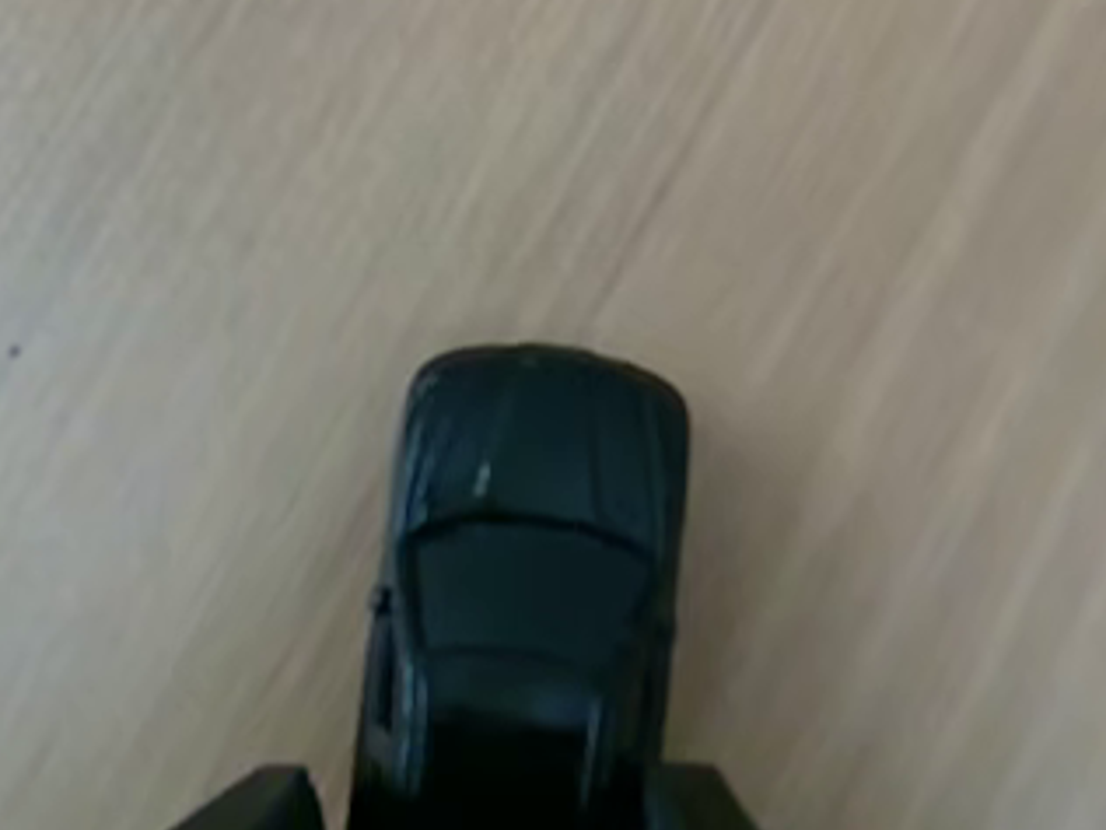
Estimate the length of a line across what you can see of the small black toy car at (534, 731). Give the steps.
Real size ≈ 2.5 cm
Edge pixels: (362, 713), (658, 745)
Size in the image = sqrt((658 - 362)^2 + (745 - 713)^2) = 298 px
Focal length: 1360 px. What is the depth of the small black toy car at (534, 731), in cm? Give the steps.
Depth = focal length * real size / size in the image = 1360 * 2.5 / 298 = 11.4 cm
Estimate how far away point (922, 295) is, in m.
0.138
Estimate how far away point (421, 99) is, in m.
0.138
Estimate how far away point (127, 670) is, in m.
0.132
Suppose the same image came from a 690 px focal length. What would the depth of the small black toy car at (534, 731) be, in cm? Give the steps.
Depth = focal length * real size / size in the image = 690 * 2.5 / 298 = 5.8 cm
